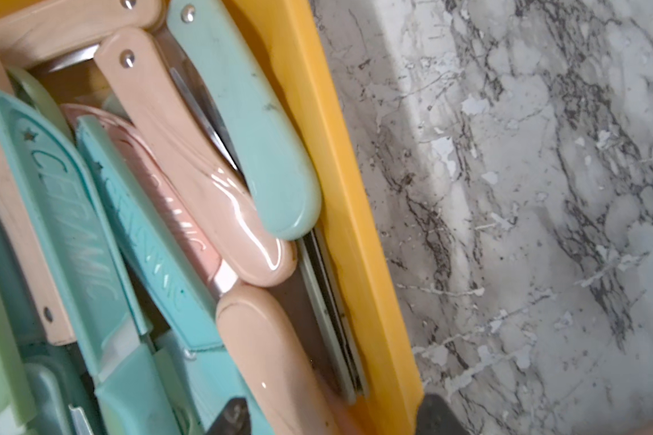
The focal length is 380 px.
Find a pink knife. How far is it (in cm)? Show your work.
Location: (276, 365)
Opposite edges: (274, 432), (330, 405)
Size in the image = sqrt((330 - 274)^2 + (432 - 405)^2) = 62 px
True size: about 2.0 cm
Distance = focal length * true size / size in the image = 380 * 2.0 / 62 = 12.3 cm
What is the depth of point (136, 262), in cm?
13.4
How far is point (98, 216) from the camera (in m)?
0.126
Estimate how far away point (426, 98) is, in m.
0.170
